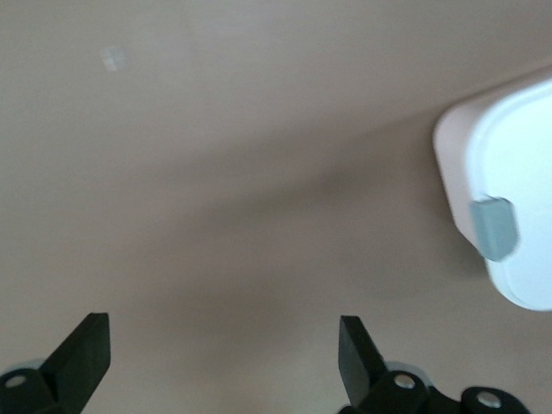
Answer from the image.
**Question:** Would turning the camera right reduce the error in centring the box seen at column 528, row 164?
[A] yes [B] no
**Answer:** [A] yes

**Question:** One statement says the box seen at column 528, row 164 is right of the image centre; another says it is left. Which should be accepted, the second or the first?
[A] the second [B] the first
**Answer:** [B] the first

